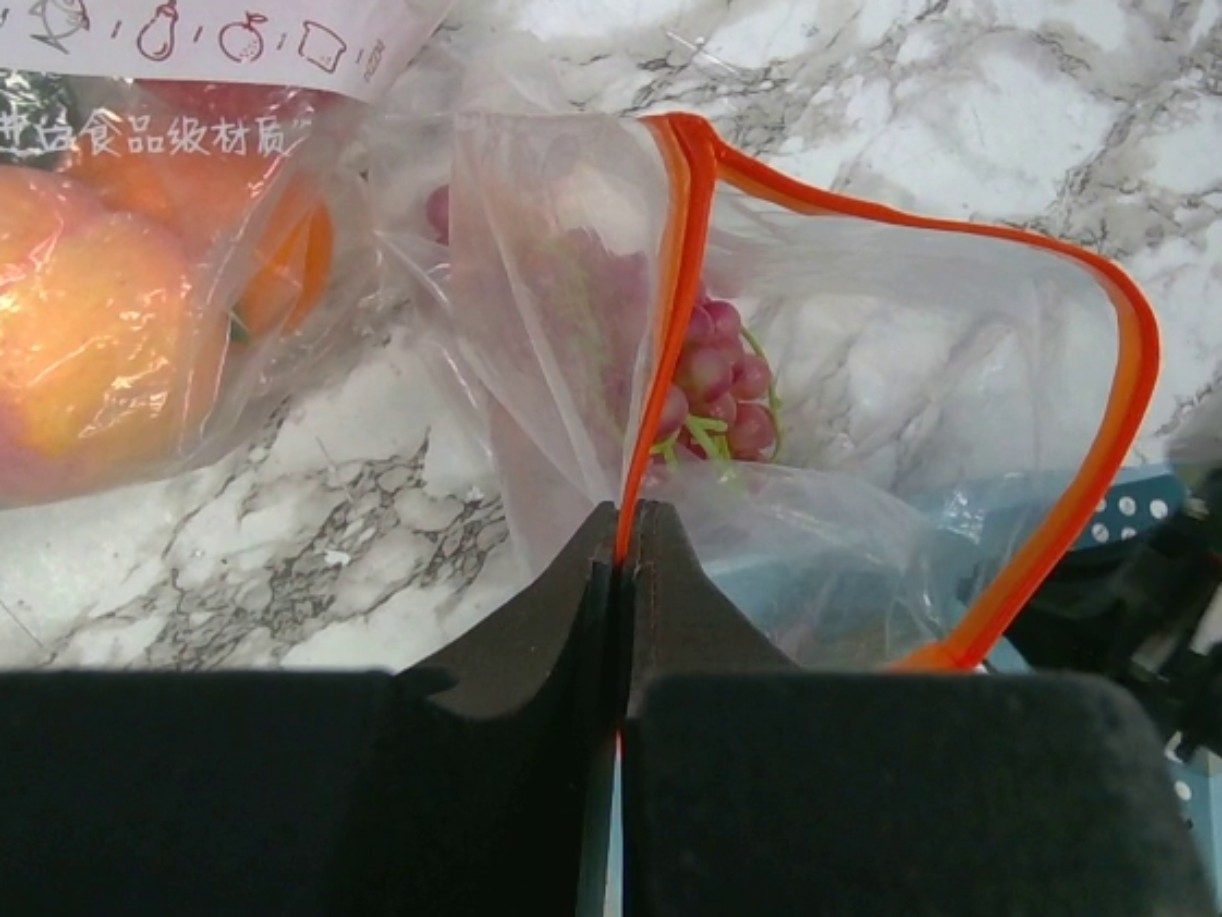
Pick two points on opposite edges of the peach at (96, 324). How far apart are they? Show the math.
Physical span ≈ 7.1 cm
Edge pixels: (96, 201), (96, 488)
Apparent span = 488 − 201 = 287 px
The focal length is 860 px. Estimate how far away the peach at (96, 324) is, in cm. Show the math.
Depth = focal length × physical span / apparent span = 860 × 7.1 / 287 = 21.3 cm
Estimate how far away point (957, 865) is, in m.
0.029
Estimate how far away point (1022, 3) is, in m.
0.440
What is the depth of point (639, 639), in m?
0.086
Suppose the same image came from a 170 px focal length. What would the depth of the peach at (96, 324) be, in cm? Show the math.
Depth = focal length × physical span / apparent span = 170 × 7.1 / 287 = 4.2 cm
